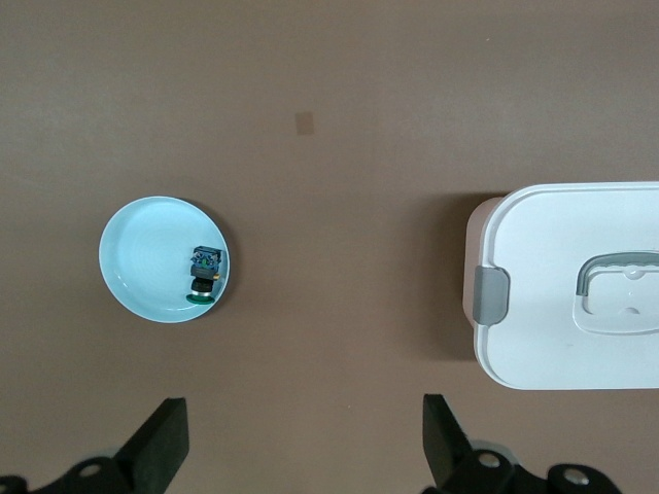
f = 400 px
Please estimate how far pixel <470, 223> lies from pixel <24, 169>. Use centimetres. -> 62.8cm
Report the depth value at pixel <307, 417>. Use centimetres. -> That's 63.6cm.
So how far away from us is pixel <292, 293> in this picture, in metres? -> It's roughly 0.594m from the lens.
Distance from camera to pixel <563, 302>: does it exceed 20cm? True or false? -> True
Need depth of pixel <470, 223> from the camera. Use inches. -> It's roughly 21.8in from the lens.
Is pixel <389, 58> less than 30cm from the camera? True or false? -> False
